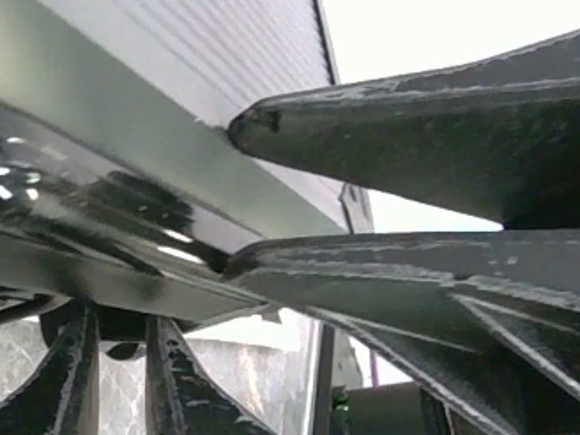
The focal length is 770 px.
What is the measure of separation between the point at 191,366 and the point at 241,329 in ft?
1.000

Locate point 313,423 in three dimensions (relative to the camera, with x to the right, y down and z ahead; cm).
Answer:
(1.3, 13.3, 50.2)

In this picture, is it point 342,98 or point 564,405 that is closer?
point 342,98

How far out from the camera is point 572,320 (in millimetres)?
154

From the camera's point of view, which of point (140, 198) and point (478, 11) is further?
point (478, 11)

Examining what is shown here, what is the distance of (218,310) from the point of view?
0.510 ft

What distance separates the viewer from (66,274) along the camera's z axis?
11.3cm

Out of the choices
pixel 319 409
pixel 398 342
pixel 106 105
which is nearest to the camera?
pixel 106 105

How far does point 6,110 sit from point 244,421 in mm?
47

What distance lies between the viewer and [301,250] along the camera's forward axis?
0.132m

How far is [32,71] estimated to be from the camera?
0.092 meters

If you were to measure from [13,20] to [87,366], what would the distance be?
0.052 m

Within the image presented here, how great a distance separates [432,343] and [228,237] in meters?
0.047

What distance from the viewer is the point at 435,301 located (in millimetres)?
140

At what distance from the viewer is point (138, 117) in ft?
0.384

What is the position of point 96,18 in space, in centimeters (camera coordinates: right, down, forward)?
(-2.7, -2.8, 10.4)

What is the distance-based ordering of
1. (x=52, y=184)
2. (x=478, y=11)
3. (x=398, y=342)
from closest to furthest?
(x=52, y=184) → (x=398, y=342) → (x=478, y=11)

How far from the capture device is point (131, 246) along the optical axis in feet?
0.369

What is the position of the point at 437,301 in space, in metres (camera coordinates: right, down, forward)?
(0.025, 0.015, 0.140)

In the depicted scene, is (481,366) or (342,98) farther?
(481,366)

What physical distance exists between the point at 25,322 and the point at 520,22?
54.0cm

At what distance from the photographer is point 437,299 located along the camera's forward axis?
138 mm

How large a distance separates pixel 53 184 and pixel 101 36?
2.7 centimetres
